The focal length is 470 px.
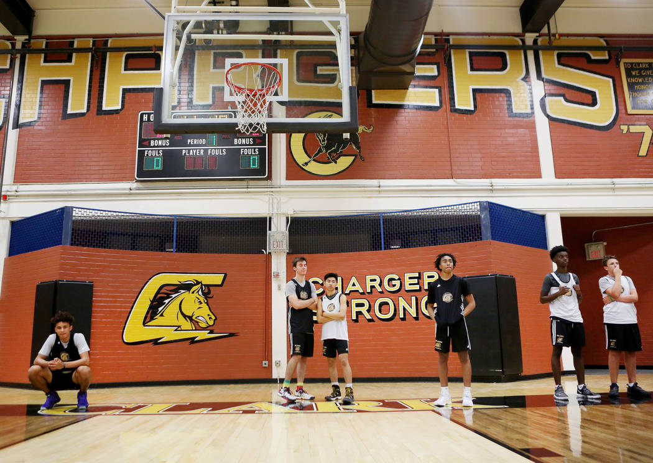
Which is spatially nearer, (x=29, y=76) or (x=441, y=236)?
(x=441, y=236)

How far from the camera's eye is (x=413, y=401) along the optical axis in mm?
5020

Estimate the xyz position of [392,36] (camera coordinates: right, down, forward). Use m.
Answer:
(1.09, -3.25, 7.76)

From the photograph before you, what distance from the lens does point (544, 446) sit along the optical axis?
2764 millimetres

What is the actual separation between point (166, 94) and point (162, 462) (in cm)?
487

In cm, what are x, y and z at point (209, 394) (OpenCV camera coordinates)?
(-158, 219, 626)

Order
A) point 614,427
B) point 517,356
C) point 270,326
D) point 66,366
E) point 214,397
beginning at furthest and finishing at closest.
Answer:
point 270,326 > point 517,356 > point 214,397 > point 66,366 > point 614,427

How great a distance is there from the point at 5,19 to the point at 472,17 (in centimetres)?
924

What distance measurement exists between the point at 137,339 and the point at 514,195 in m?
7.18

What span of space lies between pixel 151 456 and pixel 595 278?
9.92 m

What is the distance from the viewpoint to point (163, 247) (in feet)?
27.9

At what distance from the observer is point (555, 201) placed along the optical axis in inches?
348

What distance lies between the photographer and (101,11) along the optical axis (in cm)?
957

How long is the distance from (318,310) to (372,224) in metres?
3.90

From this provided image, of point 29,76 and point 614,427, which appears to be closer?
point 614,427

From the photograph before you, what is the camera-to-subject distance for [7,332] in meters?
7.68

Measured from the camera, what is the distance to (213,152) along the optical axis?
29.0 feet

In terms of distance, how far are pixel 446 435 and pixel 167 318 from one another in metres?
5.70

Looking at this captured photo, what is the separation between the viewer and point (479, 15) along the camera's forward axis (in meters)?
9.69

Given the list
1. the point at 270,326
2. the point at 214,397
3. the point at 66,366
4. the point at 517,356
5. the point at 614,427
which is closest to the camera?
the point at 614,427

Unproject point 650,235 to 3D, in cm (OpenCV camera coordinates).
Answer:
(648, 8, 930)

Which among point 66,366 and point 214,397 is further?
point 214,397

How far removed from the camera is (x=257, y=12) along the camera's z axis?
21.6 feet
